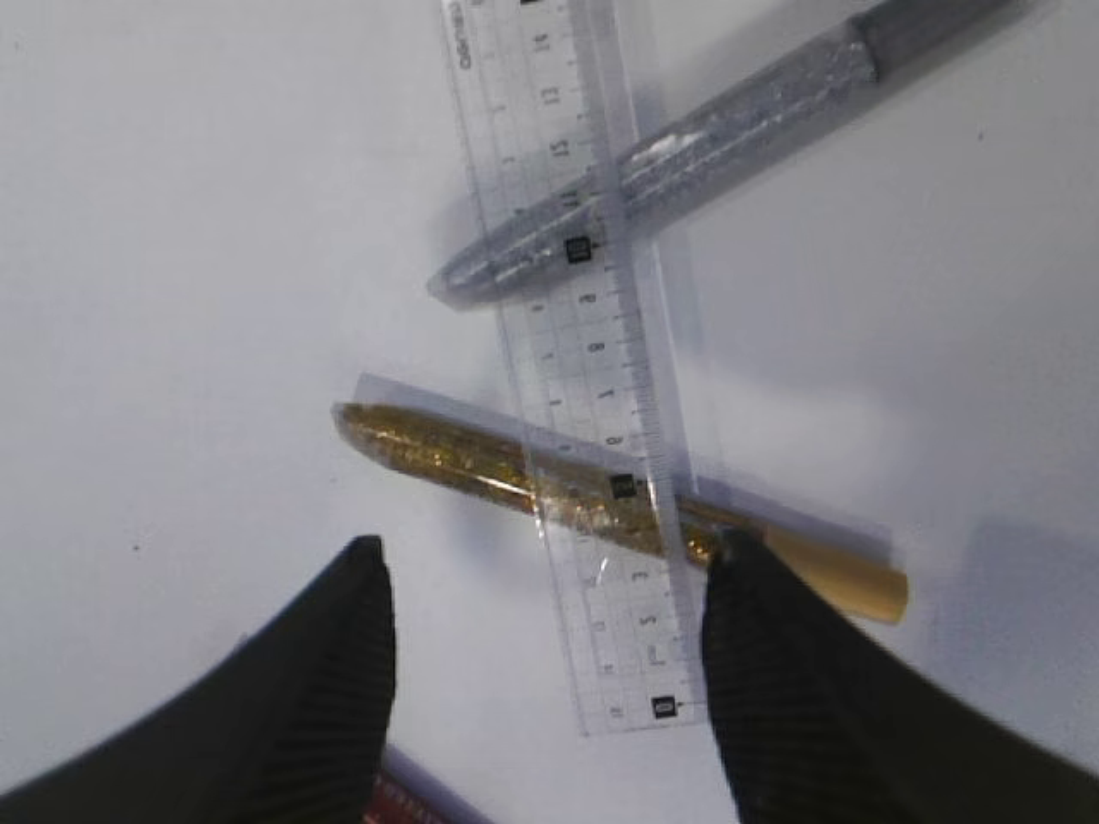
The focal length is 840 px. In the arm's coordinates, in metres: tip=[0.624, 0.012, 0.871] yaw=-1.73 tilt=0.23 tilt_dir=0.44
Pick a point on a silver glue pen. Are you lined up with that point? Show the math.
Silver glue pen: pixel (722, 145)
Spot straight below the gripper: (580, 423)
Offset right in the picture ≈ 0.027 m
Offset up in the picture ≈ 0.060 m
Picture right, in the arm's axes = (cos(yaw), sin(yaw)) = (cos(-1.73), sin(-1.73)) = (-0.159, -0.987)
Picture up, in the arm's axes = (-sin(yaw), cos(yaw)) = (0.987, -0.159)
Move = offset right * picture right + offset up * picture up = 0.027 * (-0.159, -0.987) + 0.060 * (0.987, -0.159) = (0.055, -0.036) m
Target = tip + move = (0.624, 0.012) + (0.055, -0.036) = (0.679, -0.024) m
Length of the move = sqrt(0.055^2 + (-0.036)^2) = 0.066 m
Lined up (within 0.02 m)? 0.066 >= 0.02, so no
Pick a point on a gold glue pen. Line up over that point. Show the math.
Gold glue pen: pixel (466, 460)
Spot straight below the gripper: (580, 423)
Offset right in the picture ≈ -0.025 m
Offset up in the picture ≈ -0.007 m
Picture right, in the arm's axes = (cos(yaw), sin(yaw)) = (cos(-1.73), sin(-1.73)) = (-0.159, -0.987)
Picture up, in the arm's axes = (-sin(yaw), cos(yaw)) = (0.987, -0.159)
Move = offset right * picture right + offset up * picture up = -0.025 * (-0.159, -0.987) + (-0.007) * (0.987, -0.159) = (-0.003, 0.026) m
Target = tip + move = (0.624, 0.012) + (-0.003, 0.026) = (0.621, 0.038) m
Length of the move = sqrt((-0.003)^2 + 0.026^2) = 0.026 m
Lined up before the move (within 0.02 m)? 0.026 >= 0.02, so no
